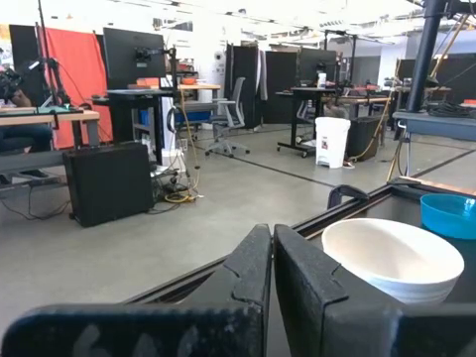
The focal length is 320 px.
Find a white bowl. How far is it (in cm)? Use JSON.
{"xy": [399, 259], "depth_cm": 40.6}
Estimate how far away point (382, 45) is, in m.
5.185
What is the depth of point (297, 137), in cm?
526.0
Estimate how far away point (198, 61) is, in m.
5.846
